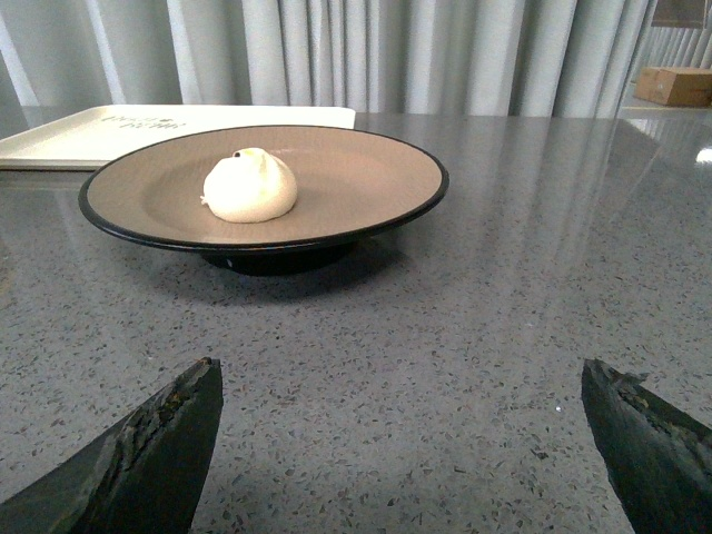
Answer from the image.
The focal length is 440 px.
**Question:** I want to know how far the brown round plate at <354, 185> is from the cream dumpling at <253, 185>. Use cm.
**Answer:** 8.9 cm

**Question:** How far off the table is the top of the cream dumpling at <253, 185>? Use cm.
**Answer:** 6.1 cm

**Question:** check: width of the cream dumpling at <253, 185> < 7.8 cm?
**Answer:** Yep

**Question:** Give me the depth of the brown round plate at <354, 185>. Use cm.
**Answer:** 32.6 cm

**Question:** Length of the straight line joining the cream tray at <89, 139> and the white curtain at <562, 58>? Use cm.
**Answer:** 64.9 cm

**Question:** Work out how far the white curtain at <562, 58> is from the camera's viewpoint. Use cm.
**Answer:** 63.8 cm

